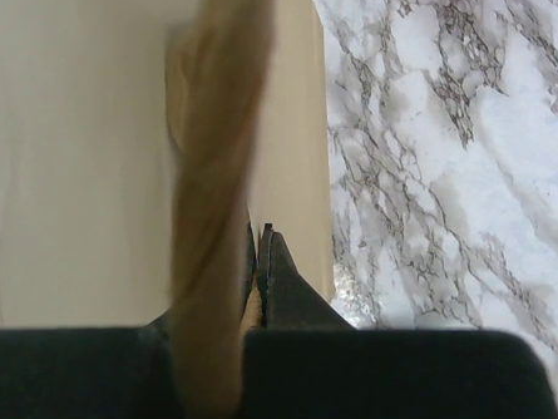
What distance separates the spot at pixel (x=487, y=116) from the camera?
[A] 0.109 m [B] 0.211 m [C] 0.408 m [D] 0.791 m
[C] 0.408 m
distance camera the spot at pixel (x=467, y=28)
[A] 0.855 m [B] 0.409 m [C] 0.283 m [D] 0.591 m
[B] 0.409 m
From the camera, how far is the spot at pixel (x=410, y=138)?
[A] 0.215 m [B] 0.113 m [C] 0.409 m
[C] 0.409 m
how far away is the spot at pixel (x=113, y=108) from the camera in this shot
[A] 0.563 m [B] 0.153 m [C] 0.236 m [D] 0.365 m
[C] 0.236 m
